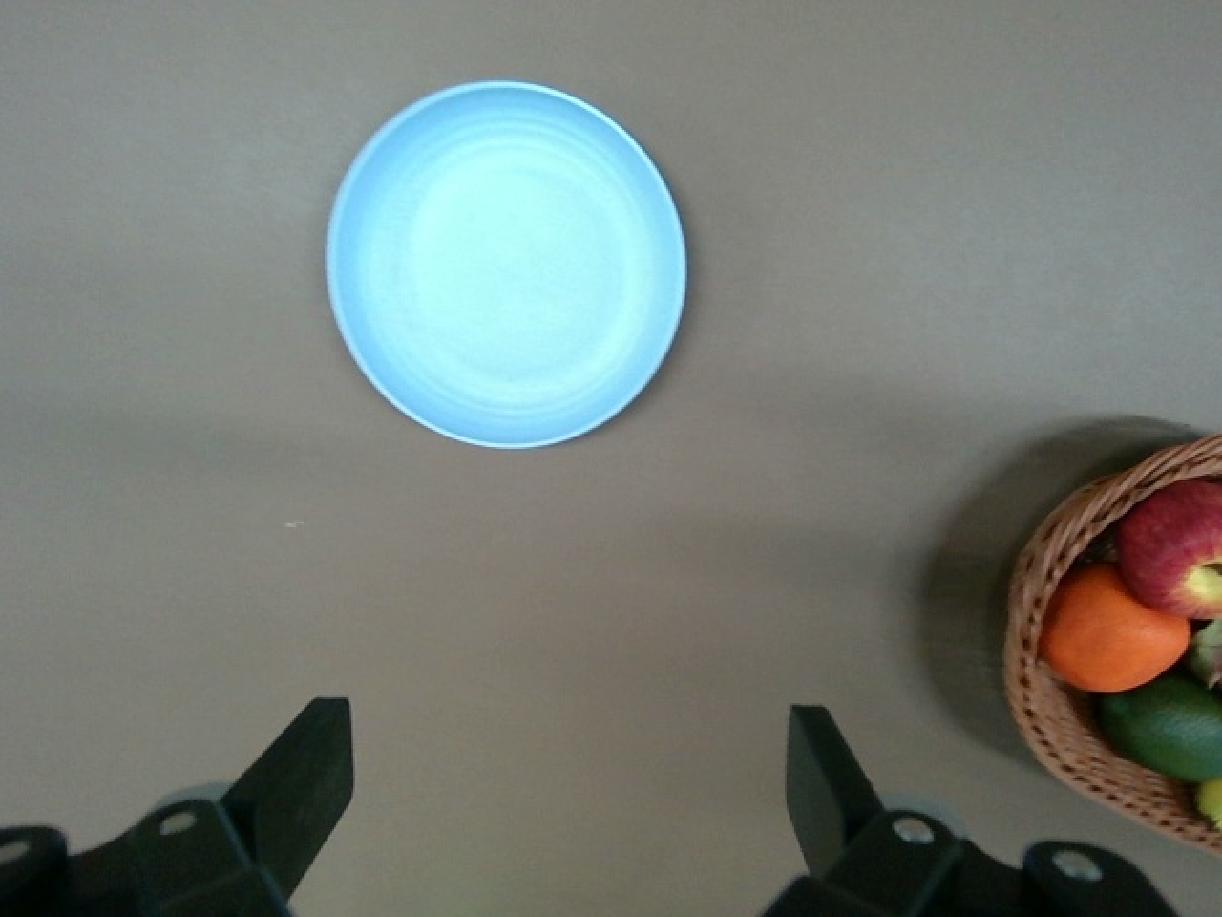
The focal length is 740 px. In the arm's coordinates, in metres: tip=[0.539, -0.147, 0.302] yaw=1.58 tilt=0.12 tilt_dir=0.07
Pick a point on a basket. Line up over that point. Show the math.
Basket: at (1054, 717)
Spot straight below the gripper: (596, 467)
Error right in the image: about 0.282 m
Error up in the image: about -0.158 m
Image right, in the arm's axes = (cos(yaw), sin(yaw)) = (cos(1.58), sin(1.58)) = (-0.009, 1.000)
Image up, in the arm's axes = (-sin(yaw), cos(yaw)) = (-1.000, -0.009)
Move = error right * image right + error up * image up = 0.282 * (-0.009, 1.000) + (-0.158) * (-1.000, -0.009) = (0.155, 0.283) m
Target = tip + move = (0.539, -0.147) + (0.155, 0.283) = (0.694, 0.136) m
Length of the move = sqrt(0.155^2 + 0.283^2) = 0.323 m
Lined up before moving (within 0.02 m)? 0.323 >= 0.02, so no
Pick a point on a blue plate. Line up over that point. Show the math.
Blue plate: at (506, 258)
Spot straight below the gripper: (596, 467)
Error right in the image: about -0.048 m
Error up in the image: about 0.126 m
Image right, in the arm's axes = (cos(yaw), sin(yaw)) = (cos(1.58), sin(1.58)) = (-0.009, 1.000)
Image up, in the arm's axes = (-sin(yaw), cos(yaw)) = (-1.000, -0.009)
Move = error right * image right + error up * image up = -0.048 * (-0.009, 1.000) + 0.126 * (-1.000, -0.009) = (-0.126, -0.049) m
Target = tip + move = (0.539, -0.147) + (-0.126, -0.049) = (0.413, -0.196) m
Length of the move = sqrt((-0.126)^2 + (-0.049)^2) = 0.135 m
Lined up before moving (within 0.02 m)? 0.135 >= 0.02, so no
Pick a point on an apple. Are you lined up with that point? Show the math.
Apple: at (1169, 539)
Spot straight below the gripper: (596, 467)
Error right in the image: about 0.295 m
Error up in the image: about -0.026 m
Image right, in the arm's axes = (cos(yaw), sin(yaw)) = (cos(1.58), sin(1.58)) = (-0.009, 1.000)
Image up, in the arm's axes = (-sin(yaw), cos(yaw)) = (-1.000, -0.009)
Move = error right * image right + error up * image up = 0.295 * (-0.009, 1.000) + (-0.026) * (-1.000, -0.009) = (0.023, 0.295) m
Target = tip + move = (0.539, -0.147) + (0.023, 0.295) = (0.562, 0.148) m
Length of the move = sqrt(0.023^2 + 0.295^2) = 0.296 m
Lined up (within 0.02 m)? 0.296 >= 0.02, so no
